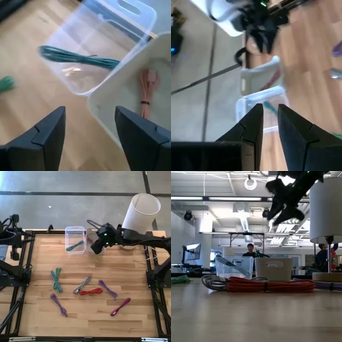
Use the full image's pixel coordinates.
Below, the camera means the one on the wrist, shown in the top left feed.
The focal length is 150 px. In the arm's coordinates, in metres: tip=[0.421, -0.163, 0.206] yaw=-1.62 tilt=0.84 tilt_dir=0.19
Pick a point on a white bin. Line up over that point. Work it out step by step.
White bin: pixel (113, 99)
Spot straight below the gripper: (112, 141)
Error right in the picture ≈ 0.011 m
Error up in the picture ≈ 0.080 m
Picture right, in the arm's axes = (cos(yaw), sin(yaw)) = (cos(-1.62), sin(-1.62)) = (-0.049, -0.999)
Picture up, in the arm's axes = (-sin(yaw), cos(yaw)) = (0.999, -0.049)
Move = error right · picture right + error up · picture up = 0.011 · (-0.049, -0.999) + 0.080 · (0.999, -0.049) = (0.079, -0.015) m
New position = tip + move = (0.421, -0.163) + (0.079, -0.015) = (0.500, -0.178) m
Distance to move = √(0.079² + (-0.015)²) = 0.080 m
Already lined up (within 0.02 m)? 0.080 ≥ 0.02, so no
